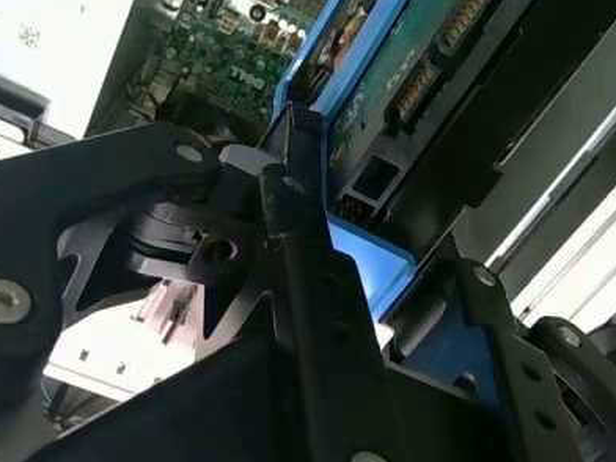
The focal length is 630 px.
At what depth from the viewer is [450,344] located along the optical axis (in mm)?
113

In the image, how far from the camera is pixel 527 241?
1.128 ft

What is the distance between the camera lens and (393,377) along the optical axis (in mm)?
89

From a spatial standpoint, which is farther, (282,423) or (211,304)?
(211,304)

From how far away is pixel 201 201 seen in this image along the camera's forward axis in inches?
4.32

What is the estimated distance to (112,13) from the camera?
0.968 ft

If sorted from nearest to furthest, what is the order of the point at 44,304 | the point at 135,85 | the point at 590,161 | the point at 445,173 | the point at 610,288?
the point at 44,304
the point at 445,173
the point at 590,161
the point at 135,85
the point at 610,288

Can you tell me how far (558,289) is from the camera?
58.4 cm

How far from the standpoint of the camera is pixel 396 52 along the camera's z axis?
0.132 metres

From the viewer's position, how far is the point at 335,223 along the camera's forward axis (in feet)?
0.405

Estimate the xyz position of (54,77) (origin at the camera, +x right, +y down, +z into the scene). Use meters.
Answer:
(-0.129, -0.078, 0.314)

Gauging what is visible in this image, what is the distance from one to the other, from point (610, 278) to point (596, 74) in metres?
0.283

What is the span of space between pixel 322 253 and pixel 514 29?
0.188 feet

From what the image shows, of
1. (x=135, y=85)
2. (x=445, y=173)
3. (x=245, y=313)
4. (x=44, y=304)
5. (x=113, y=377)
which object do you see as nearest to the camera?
(x=44, y=304)

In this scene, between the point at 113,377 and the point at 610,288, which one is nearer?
the point at 610,288

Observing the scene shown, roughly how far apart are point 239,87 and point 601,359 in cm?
38.2

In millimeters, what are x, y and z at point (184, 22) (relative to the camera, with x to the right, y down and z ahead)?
(-87, -147, 434)

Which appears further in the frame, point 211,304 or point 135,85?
point 135,85

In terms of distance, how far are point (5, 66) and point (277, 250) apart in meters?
0.275

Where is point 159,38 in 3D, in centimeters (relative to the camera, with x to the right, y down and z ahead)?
(-10.6, -13.8, 44.2)

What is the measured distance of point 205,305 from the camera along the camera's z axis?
4.34 inches

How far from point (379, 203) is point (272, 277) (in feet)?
0.151

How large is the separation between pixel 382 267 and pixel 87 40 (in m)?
0.236
